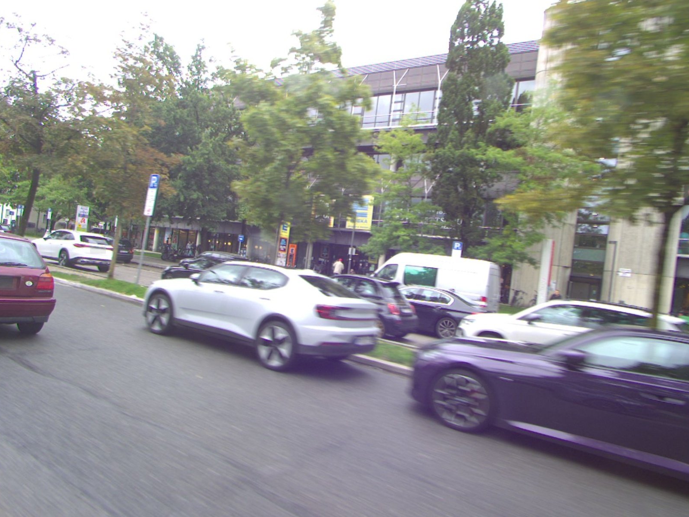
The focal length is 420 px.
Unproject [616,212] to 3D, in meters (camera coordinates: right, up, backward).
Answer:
(4.05, 0.66, -6.26)

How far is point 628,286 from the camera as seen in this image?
25.8 metres

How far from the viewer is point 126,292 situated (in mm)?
12422

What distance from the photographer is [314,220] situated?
1029 centimetres

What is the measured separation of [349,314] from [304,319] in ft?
2.20

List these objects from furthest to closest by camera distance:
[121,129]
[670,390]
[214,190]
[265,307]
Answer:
[214,190] > [121,129] > [265,307] > [670,390]

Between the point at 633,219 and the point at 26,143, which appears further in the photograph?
the point at 26,143

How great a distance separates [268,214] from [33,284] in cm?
612

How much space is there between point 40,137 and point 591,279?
30.9 meters

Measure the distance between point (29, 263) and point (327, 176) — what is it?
546 centimetres

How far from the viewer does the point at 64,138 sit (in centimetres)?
1649

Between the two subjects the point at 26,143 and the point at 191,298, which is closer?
the point at 191,298

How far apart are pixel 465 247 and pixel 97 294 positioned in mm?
19722

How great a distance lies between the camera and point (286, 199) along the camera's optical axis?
9744 mm

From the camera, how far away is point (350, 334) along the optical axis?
601cm

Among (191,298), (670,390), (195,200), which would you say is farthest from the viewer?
(195,200)

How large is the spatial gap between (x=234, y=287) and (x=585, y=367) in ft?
16.6

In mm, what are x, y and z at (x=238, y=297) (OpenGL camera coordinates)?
(-1661, -585, -6678)

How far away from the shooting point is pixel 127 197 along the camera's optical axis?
1375 cm

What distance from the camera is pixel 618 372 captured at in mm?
3958

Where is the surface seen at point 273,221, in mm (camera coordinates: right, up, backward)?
(-1807, 894, -10857)

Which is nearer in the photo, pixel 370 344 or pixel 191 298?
pixel 370 344

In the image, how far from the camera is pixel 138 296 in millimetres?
12121
